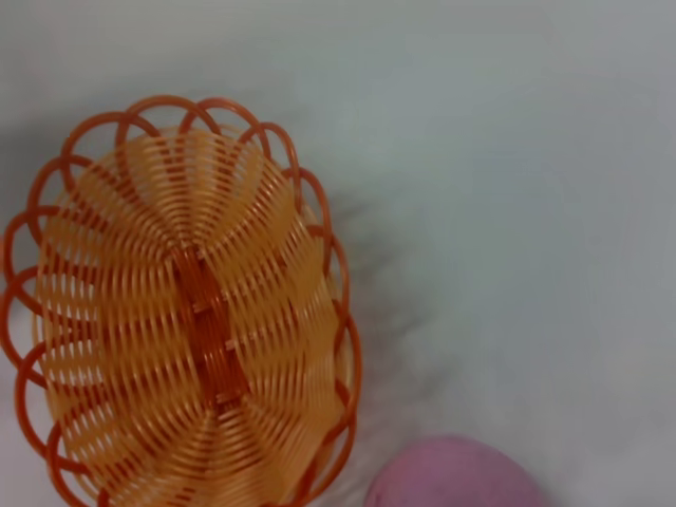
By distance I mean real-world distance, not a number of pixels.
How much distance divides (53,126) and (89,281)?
112mm

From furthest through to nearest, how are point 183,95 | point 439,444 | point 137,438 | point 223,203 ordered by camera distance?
point 183,95 > point 223,203 > point 137,438 > point 439,444

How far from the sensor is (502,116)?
0.300 meters

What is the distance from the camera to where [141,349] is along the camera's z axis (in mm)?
250

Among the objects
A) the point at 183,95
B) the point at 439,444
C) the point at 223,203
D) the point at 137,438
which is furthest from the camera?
the point at 183,95

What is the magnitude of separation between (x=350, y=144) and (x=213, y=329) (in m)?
0.109

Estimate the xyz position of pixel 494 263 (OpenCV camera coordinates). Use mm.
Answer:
(63, 4, 267)

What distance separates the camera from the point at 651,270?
0.848 feet

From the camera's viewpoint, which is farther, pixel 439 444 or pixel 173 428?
pixel 173 428

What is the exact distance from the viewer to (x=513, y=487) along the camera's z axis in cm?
19.1

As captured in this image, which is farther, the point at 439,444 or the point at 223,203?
the point at 223,203

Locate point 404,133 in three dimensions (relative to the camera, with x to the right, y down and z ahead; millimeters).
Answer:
(28, -57, 302)

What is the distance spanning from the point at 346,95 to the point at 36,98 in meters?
0.163

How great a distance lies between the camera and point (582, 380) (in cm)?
24.2

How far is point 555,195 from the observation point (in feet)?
0.914

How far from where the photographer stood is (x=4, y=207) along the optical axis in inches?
12.08

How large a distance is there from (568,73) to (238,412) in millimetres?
217

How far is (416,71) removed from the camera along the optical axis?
1.043 feet

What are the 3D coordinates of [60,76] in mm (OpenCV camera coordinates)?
(-150, -94, 341)

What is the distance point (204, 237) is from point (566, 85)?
182 millimetres

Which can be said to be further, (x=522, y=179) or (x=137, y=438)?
(x=522, y=179)

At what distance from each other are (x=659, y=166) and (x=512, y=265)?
0.263 feet

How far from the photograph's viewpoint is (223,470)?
232mm
